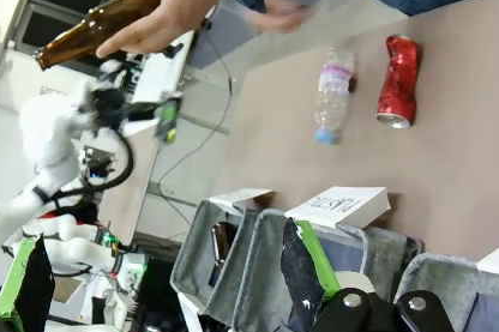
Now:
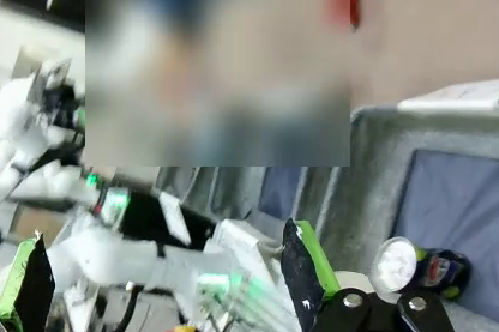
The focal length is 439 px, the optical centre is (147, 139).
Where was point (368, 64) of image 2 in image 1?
[425, 172]
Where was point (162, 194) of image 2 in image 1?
[180, 294]
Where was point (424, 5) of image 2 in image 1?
[495, 105]
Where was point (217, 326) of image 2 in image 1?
out of view
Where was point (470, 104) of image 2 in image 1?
out of view
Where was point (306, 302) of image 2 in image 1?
on the gripper
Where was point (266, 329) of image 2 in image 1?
out of view
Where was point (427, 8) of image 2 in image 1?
out of view
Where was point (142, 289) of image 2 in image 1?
out of view
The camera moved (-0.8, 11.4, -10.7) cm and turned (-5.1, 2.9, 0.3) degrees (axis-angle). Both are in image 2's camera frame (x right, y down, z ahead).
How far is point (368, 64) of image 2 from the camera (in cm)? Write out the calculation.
In image 1: (425, 172)
Lens distortion: too large to triangulate
Depth: about 62.0 cm
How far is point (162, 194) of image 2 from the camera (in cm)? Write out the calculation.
In image 1: (180, 294)
Lens distortion: too large to triangulate
Depth: about 100.9 cm
